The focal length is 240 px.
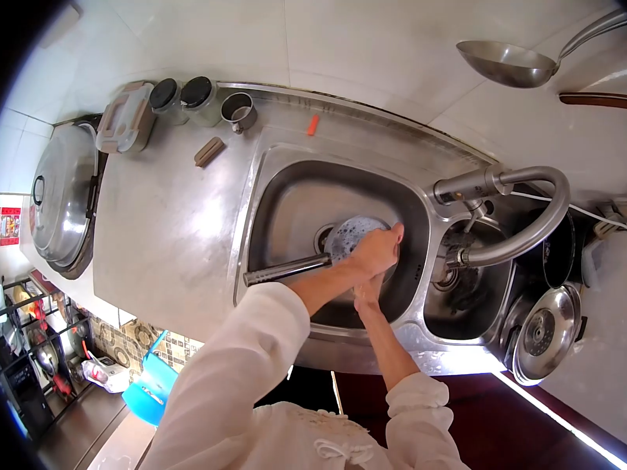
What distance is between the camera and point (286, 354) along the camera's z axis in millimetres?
249

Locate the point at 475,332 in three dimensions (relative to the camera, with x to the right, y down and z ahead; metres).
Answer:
(0.470, 0.285, 0.548)

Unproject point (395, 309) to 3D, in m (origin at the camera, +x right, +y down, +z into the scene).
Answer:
(0.205, 0.188, 0.566)

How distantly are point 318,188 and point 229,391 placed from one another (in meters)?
0.562

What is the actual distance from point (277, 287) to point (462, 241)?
0.578 m

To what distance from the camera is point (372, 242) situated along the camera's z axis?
409 mm

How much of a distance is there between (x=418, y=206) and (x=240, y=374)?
1.667 feet

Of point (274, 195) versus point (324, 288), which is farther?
point (274, 195)

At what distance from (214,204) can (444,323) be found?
71.4 centimetres

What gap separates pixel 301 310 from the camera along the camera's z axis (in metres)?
0.272

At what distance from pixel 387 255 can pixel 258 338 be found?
26.7 centimetres

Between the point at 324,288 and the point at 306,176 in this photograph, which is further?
the point at 306,176

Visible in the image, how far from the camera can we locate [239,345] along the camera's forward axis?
0.217 m

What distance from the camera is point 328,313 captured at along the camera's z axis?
39.61 inches

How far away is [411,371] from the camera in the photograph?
1.109ft

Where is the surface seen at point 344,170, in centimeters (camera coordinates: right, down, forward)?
(8.3, -17.9, 65.2)

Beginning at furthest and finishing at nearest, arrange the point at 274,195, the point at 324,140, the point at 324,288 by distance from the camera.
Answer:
1. the point at 274,195
2. the point at 324,140
3. the point at 324,288

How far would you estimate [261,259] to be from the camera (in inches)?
24.39

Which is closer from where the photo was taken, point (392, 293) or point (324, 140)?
point (324, 140)

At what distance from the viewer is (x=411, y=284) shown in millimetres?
540

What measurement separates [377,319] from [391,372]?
10.1 cm

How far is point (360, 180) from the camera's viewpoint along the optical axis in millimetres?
658

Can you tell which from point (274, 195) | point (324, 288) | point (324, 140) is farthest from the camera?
point (274, 195)
